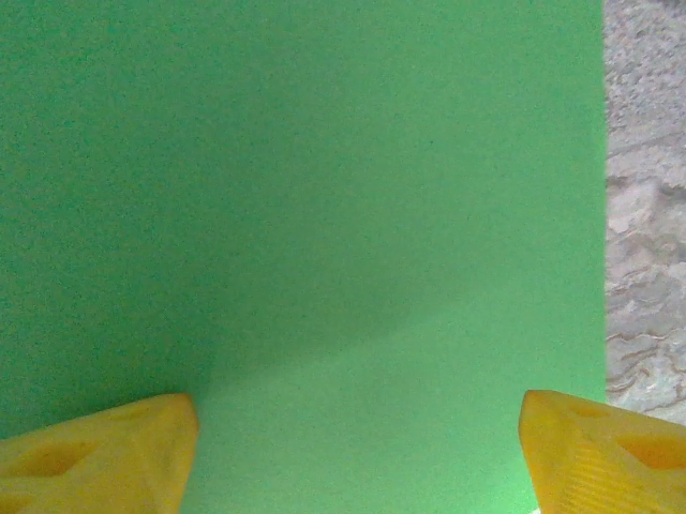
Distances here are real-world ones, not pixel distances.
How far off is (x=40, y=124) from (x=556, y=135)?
0.399 feet

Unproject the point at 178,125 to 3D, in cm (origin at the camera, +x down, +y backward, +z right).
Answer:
(-2.5, -8.0, -3.2)

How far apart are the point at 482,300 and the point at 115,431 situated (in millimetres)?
94

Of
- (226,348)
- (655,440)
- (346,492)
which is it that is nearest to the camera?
(655,440)

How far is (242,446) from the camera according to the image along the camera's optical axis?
0.100 metres

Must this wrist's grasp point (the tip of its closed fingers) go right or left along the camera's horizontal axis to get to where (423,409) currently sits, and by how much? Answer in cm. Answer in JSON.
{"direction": "right", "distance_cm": 2.1}

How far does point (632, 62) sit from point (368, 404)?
0.126 metres

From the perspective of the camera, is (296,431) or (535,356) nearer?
(296,431)

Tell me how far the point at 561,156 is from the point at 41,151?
12.5 centimetres

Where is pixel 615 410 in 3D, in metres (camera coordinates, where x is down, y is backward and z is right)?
(0.029, -0.078, 0.050)

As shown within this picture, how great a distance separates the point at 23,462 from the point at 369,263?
74 mm

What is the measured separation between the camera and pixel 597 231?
0.440 ft

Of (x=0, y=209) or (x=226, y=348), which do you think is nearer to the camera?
(x=0, y=209)

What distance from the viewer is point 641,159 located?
0.135 m

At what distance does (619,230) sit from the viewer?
0.139 metres

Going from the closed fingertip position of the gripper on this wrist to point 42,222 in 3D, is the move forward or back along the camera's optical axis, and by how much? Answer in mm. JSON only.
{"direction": "back", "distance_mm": 18}

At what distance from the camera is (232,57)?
3.16 inches

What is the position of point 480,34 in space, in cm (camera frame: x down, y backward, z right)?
(-5.4, -10.0, 3.2)

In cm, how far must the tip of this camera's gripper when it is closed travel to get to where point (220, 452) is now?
3.4

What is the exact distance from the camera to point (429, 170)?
0.103 meters

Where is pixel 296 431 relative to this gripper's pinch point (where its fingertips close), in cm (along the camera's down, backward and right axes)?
(0.9, -1.2, -1.4)

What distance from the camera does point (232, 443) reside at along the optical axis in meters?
0.099

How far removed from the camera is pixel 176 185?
0.268 ft

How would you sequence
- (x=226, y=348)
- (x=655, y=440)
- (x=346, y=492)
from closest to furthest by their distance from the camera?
(x=655, y=440)
(x=226, y=348)
(x=346, y=492)

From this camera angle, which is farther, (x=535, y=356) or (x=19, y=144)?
(x=535, y=356)

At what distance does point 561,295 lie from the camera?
5.27 inches

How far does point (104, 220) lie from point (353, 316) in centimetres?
5.8
